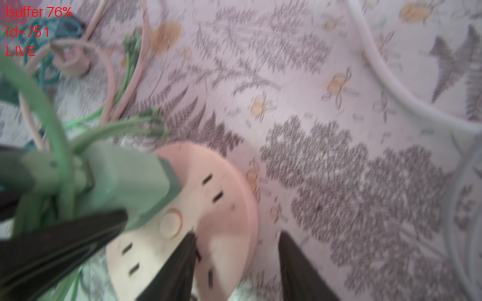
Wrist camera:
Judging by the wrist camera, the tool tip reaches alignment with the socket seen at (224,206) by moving up.
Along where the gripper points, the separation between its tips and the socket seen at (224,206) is 9mm.
